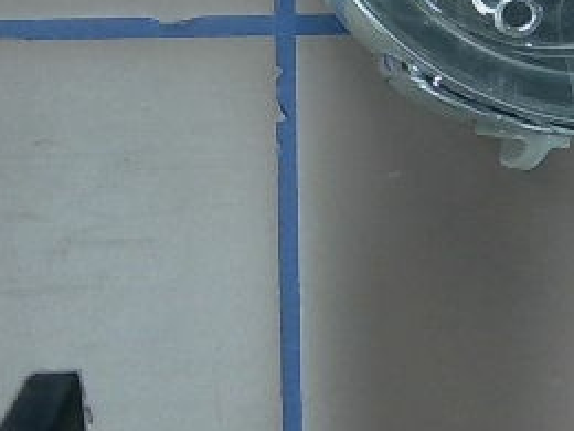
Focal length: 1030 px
Q1. What's the 3D distance the surface at column 166, row 131 to the surface at column 570, row 91? A rough figure will do.
A1. 8 inches

Q2. Work out how far the surface at column 204, row 246 is from the surface at column 153, row 370. A rough figure will do.
A2. 3 inches

Q3. From the camera's point of view, is the surface at column 166, row 131 more than 8.9 inches away?
A3. Yes

Q4. What's the distance to the surface at column 153, row 370 from the camera position? A rough figure will do.
A4. 21 inches

Q5. I'm wondering how far the surface at column 387, row 368 is from the surface at column 182, row 78. A rough figure will do.
A5. 7 inches

